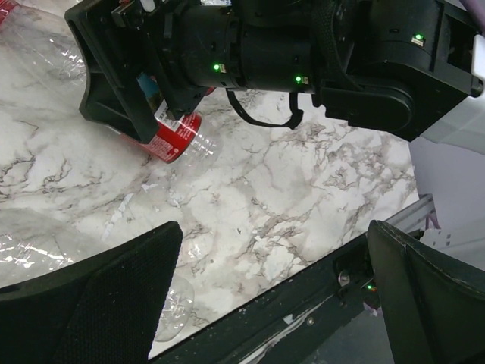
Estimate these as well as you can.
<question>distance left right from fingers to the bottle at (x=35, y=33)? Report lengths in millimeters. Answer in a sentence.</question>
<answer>To line the gripper up with the bottle at (x=35, y=33), it needs to move 224 mm left.</answer>
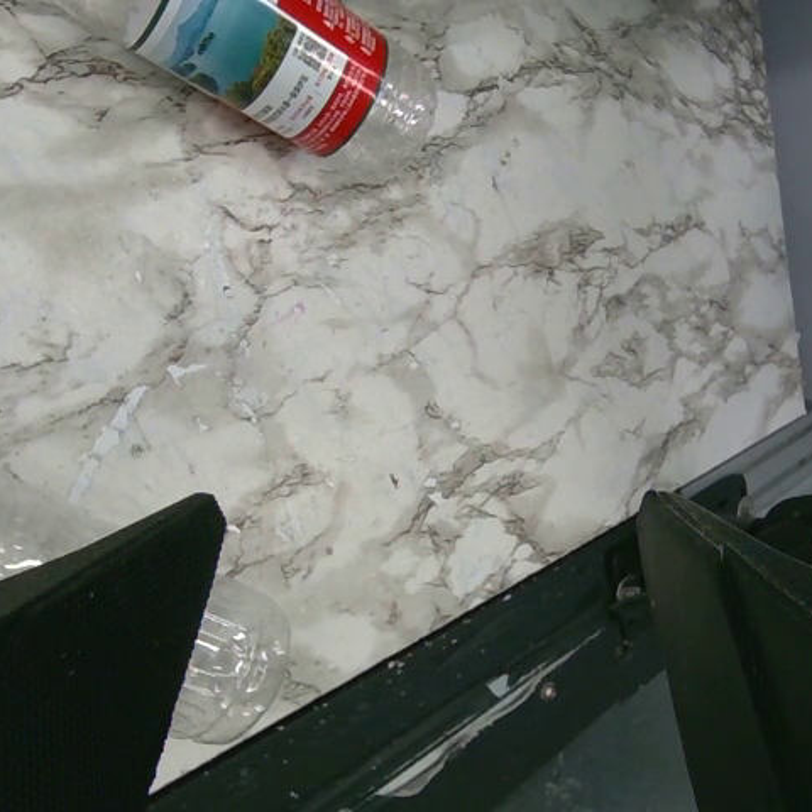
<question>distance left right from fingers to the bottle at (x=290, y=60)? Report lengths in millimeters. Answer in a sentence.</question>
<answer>To line the gripper up with the bottle at (x=290, y=60), it needs to move 62 mm left.</answer>
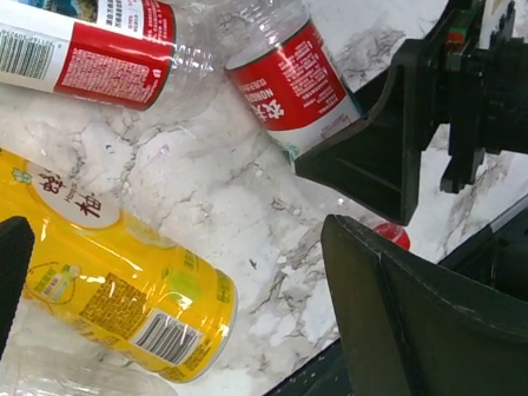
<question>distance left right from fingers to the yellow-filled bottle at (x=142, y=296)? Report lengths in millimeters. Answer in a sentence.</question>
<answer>To line the gripper up with the yellow-filled bottle at (x=142, y=296), it needs to move 21 mm left.</answer>
